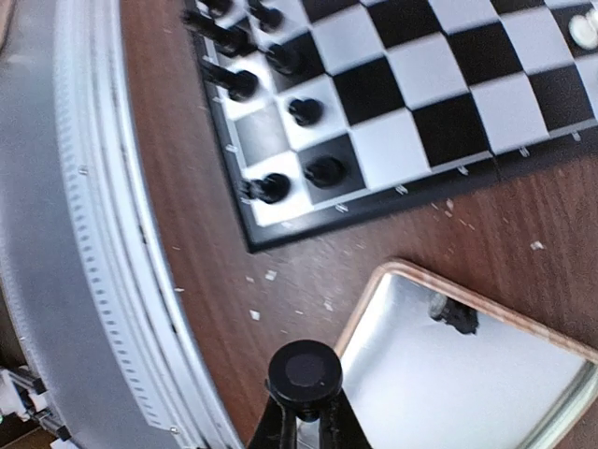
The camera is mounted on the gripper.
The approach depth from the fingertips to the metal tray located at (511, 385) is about 33mm.
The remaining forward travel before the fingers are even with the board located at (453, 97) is 82mm.
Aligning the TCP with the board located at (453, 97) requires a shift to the right.
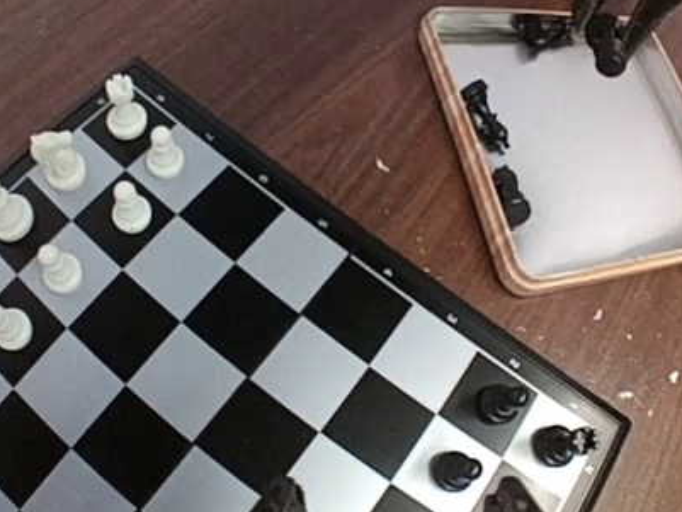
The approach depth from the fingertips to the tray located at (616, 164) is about 229mm.
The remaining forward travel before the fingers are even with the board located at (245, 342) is 100mm.
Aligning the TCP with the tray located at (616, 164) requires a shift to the right.
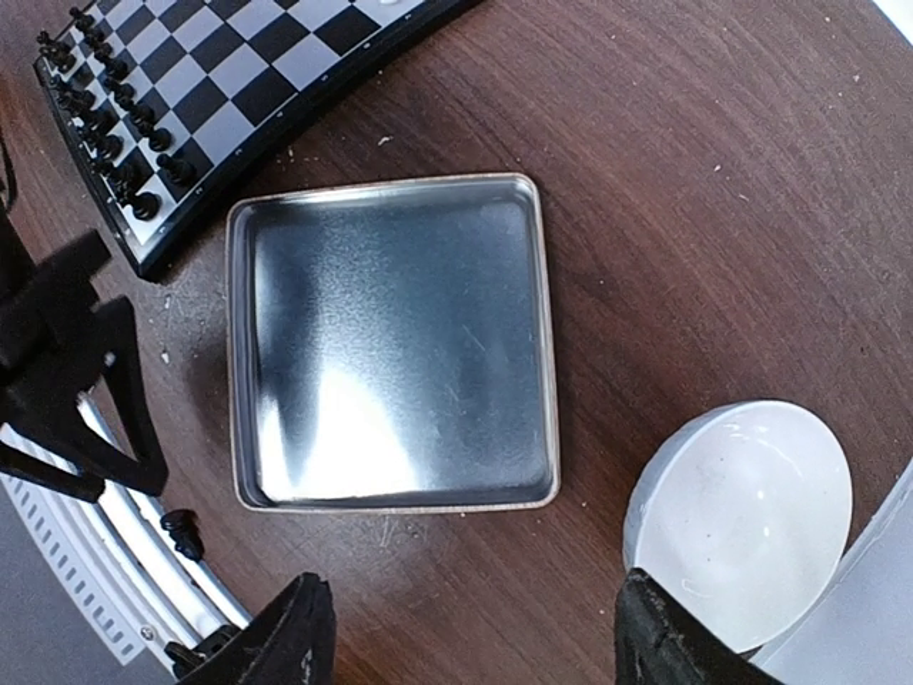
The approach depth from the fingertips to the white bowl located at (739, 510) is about 96mm.
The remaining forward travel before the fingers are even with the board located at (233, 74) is 226mm.
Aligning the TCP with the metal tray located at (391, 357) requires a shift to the left.
